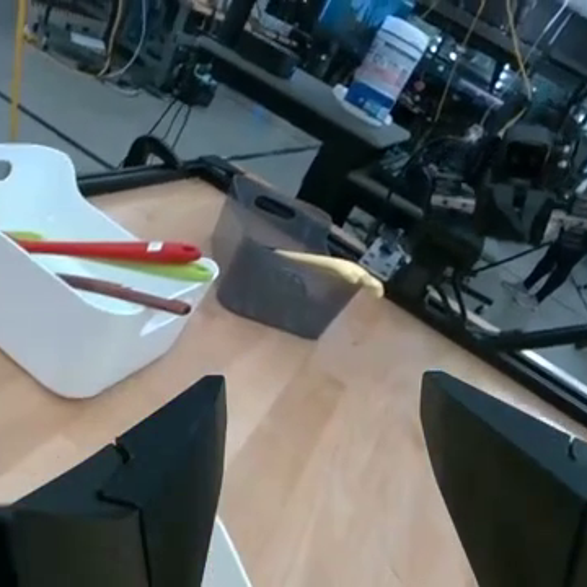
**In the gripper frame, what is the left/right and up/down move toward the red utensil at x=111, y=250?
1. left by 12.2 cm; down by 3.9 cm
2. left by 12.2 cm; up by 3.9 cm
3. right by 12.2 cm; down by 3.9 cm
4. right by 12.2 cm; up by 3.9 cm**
1. left by 12.2 cm; down by 3.9 cm

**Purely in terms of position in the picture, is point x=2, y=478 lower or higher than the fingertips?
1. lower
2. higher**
1. lower

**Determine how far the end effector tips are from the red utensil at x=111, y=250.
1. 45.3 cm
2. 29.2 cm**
2. 29.2 cm

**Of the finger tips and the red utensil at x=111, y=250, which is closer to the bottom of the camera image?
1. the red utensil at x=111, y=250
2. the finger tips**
2. the finger tips

